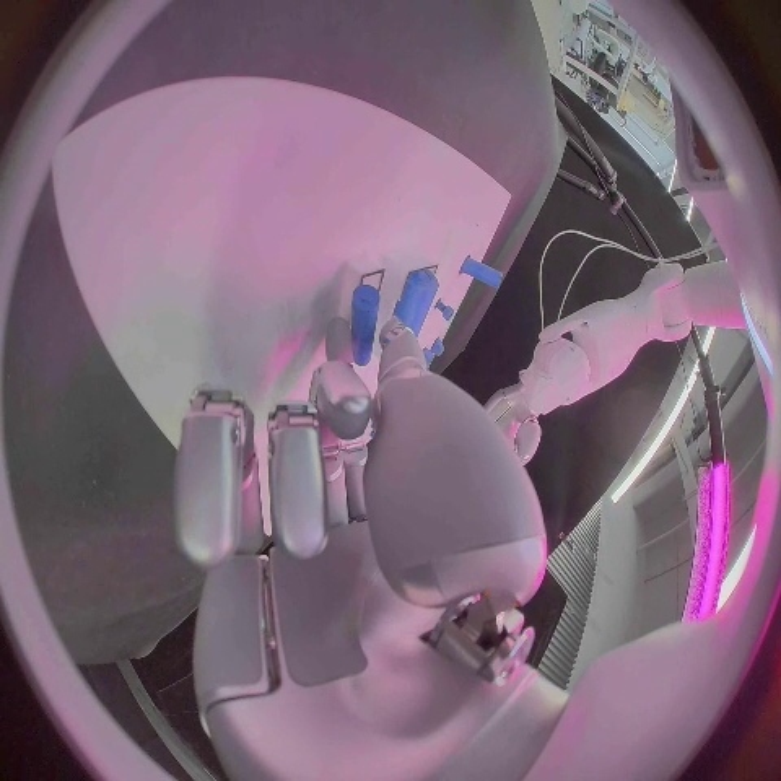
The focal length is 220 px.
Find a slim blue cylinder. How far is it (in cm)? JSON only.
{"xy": [422, 285], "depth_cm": 13.3}
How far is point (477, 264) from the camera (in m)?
0.217
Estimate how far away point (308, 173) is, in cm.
6.5
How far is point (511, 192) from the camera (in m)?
0.228
